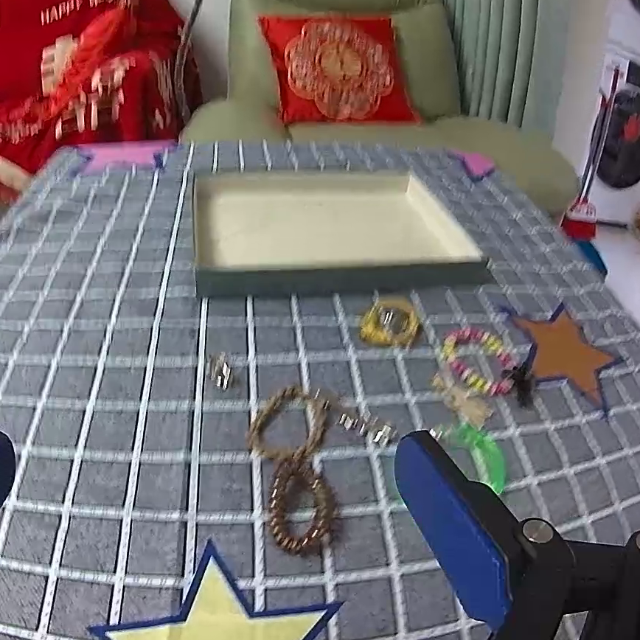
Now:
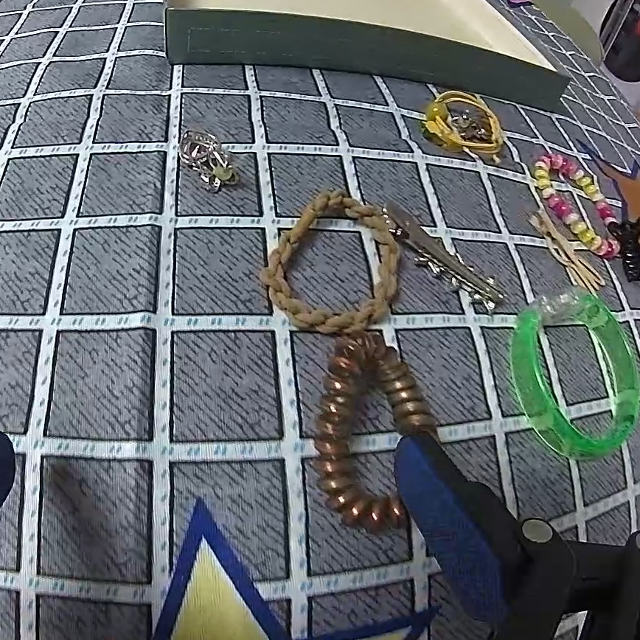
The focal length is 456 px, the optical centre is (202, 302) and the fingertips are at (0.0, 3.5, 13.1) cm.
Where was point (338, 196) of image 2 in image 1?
[291, 389]
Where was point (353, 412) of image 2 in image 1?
[292, 500]
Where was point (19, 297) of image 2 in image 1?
[118, 443]
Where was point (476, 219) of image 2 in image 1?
[387, 389]
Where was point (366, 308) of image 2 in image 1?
[302, 447]
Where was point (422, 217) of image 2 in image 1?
[346, 393]
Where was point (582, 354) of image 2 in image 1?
[462, 462]
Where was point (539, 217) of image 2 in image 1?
[438, 379]
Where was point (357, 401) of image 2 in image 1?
[294, 494]
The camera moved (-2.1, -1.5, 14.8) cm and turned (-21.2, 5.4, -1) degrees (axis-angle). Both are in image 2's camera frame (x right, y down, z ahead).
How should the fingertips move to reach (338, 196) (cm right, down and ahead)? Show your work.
Same point in image 1: (291, 389)
Lens distortion: small
Without the rotation = (291, 389) rotated by (21.2, -5.4, 1) degrees = (246, 219)
Shift in x = 246 − 338 = -92 px
Pixels from centre = 246 − 202 = 44 px
Depth = (focal length × move right − pixels from centre × move ahead) / shift = (456 × (-2.1) − 44 × 14.8) / (-92) = (-957.6 − 651.2) / (-92) = -1608.8 / (-92) = 17.5 cm
Right of the camera ≈ 5.5 cm
Down from the camera ≈ -4.3 cm
From the fingertips = (right, down, depth) − fingertips = (5.5, -4.3, 17.5) − (0.0, 3.5, 13.1) = (5.5, -7.8, 4.4) cm
Between the fingers? no
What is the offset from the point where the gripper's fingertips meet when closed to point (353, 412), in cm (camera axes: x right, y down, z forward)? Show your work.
Same point in image 1: (292, 500)
Lens distortion: large, but it mostly cancels out here
Without the rotation = (292, 500) rotated by (21.2, -5.4, 1) degrees = (240, 320)
Shift in x = 240 − 353 = -113 px
Pixels from centre = 240 − 202 = 38 px
Depth = (focal length × move right − pixels from centre × move ahead) / shift = (456 × (-2.1) − 38 × 14.8) / (-113) = (-957.6 − 562.4) / (-113) = -1520 / (-113) = 13.5 cm
Right of the camera ≈ 4.7 cm
Down from the camera ≈ 3.5 cm
From the fingertips = (right, down, depth) − fingertips = (4.7, 3.5, 13.5) − (0.0, 3.5, 13.1) = (4.7, 0.0, 0.4) cm
Between the fingers? maybe
